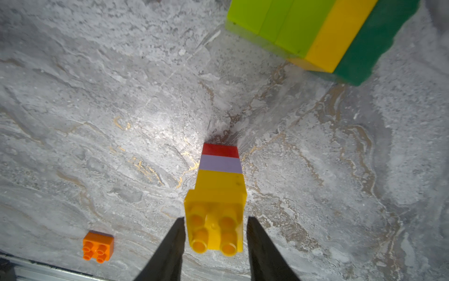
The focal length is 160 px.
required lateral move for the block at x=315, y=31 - Right.
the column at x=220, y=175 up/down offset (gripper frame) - 2 cm up.
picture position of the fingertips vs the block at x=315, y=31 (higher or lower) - Lower.
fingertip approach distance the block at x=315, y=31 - 4 cm.
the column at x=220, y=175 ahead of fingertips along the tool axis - 2 cm.
